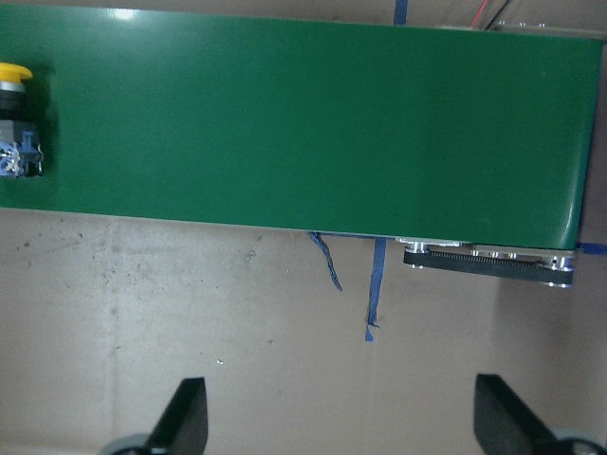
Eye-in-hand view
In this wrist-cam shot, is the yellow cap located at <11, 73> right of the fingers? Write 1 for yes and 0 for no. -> 0
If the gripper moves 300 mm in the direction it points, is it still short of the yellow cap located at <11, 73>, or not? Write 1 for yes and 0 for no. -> 0
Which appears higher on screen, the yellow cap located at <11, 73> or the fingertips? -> the yellow cap located at <11, 73>
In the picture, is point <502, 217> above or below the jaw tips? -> above
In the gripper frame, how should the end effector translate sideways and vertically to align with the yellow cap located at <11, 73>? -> left 221 mm; up 150 mm
